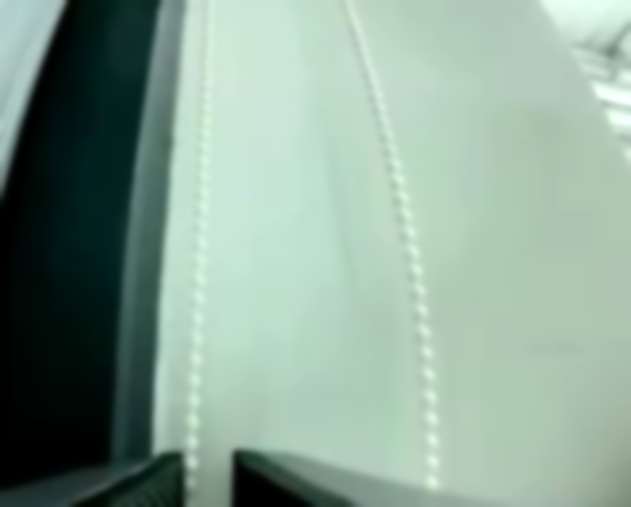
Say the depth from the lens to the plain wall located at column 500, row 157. 16.9 cm
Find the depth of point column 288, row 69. 16.1 cm
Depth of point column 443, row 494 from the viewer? 12.3 cm
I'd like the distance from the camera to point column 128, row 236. 9.4 cm
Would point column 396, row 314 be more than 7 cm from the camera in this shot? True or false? true
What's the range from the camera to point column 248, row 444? 11.3 cm
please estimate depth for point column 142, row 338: 10.7 cm
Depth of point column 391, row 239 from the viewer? 14.5 cm
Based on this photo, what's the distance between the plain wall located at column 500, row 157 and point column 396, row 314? 9.5 cm
